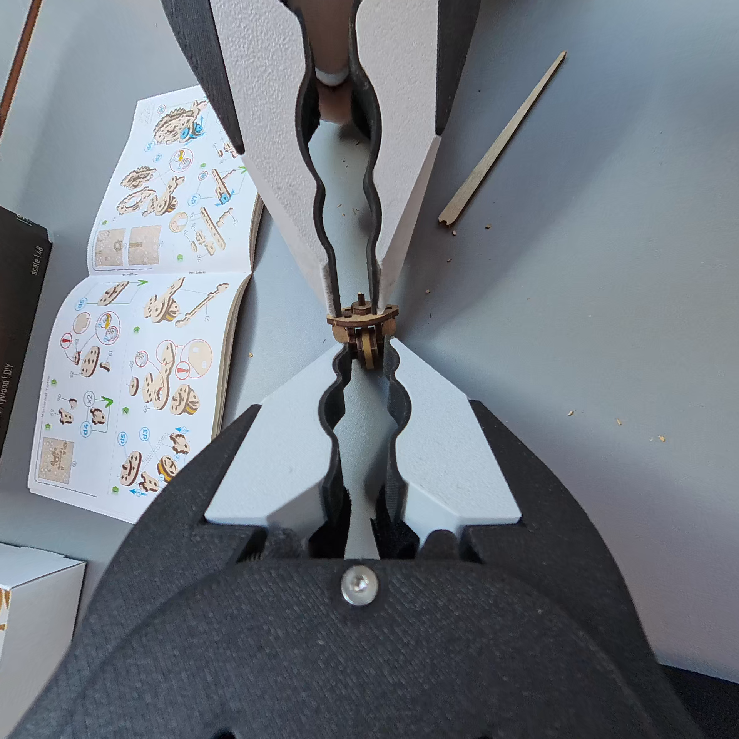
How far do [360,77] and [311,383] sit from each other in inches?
3.92

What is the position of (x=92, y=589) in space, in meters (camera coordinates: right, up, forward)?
(-0.160, -0.127, 0.179)

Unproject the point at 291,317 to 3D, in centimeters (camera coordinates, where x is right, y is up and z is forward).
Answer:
(-4.5, 2.9, 17.6)

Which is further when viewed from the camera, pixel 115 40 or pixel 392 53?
pixel 115 40

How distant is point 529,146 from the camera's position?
0.511ft

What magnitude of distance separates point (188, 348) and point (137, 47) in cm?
30.2

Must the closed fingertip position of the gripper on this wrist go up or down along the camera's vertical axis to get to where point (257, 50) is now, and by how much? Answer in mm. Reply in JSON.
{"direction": "up", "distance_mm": 82}

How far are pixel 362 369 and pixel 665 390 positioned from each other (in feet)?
0.412

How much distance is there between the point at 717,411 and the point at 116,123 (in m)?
0.431

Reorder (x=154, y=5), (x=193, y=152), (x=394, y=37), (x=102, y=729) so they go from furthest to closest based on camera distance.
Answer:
(x=154, y=5) → (x=193, y=152) → (x=394, y=37) → (x=102, y=729)

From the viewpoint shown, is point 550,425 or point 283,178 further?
point 550,425

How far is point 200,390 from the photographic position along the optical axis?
0.173 meters

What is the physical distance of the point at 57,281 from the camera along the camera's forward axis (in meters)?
0.241

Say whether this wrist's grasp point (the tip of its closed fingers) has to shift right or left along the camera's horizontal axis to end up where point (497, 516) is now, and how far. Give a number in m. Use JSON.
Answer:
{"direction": "right", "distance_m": 0.027}

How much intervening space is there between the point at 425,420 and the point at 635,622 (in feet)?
0.175

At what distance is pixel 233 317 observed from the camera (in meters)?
0.179

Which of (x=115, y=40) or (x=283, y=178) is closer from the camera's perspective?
(x=283, y=178)

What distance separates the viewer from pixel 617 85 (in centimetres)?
14.9

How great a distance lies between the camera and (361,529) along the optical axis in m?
0.144

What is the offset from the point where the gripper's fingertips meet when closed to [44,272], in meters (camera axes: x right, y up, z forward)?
(-0.257, 0.063, 0.093)

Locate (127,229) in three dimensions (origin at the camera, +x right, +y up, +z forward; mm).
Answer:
(-171, 99, 219)

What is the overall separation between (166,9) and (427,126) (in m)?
0.082

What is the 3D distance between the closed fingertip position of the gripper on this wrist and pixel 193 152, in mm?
200

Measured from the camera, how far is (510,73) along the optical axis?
0.166 meters

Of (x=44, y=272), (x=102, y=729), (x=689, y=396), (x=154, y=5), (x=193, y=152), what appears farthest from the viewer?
(x=154, y=5)

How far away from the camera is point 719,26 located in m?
0.140

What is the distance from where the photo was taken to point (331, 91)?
0.141 metres
